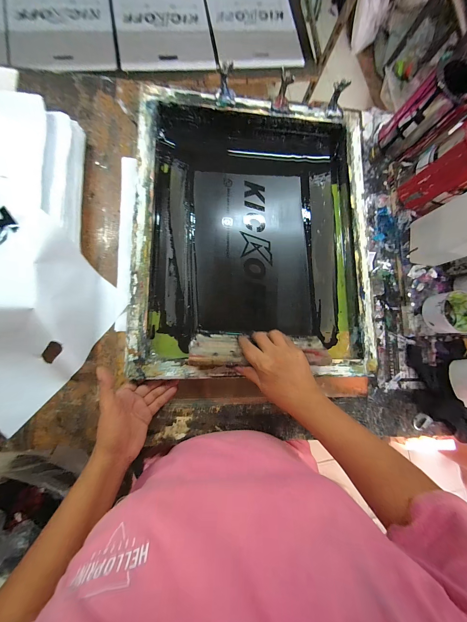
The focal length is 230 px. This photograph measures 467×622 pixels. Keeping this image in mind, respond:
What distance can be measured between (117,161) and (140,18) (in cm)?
97.1

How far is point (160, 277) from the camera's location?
1.456 feet

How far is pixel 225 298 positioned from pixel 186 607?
388 mm

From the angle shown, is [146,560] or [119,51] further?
[119,51]

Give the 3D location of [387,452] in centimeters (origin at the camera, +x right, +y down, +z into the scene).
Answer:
(20.9, 19.2, 31.3)

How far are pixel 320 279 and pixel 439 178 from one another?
11.12 inches

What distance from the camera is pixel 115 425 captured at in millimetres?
322

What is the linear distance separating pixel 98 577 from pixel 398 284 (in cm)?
62.6

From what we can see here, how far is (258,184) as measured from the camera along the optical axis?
1.617ft

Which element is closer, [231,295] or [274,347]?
[274,347]

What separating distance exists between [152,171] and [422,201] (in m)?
0.560

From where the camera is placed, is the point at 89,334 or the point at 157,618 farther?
the point at 89,334

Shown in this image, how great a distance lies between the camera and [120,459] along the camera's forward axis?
325 mm

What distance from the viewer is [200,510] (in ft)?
0.750

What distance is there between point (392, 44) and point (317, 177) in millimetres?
1988

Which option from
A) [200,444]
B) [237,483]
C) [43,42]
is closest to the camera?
[237,483]

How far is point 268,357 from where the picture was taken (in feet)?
1.159

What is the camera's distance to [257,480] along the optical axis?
26.8 centimetres

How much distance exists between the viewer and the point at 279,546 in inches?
7.65

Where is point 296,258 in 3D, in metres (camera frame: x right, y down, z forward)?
(0.132, -0.111, 0.484)

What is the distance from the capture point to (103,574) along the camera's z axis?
0.188m

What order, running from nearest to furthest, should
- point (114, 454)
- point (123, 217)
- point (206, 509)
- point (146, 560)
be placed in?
point (146, 560), point (206, 509), point (114, 454), point (123, 217)

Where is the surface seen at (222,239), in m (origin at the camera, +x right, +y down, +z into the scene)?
(-0.022, -0.146, 0.470)
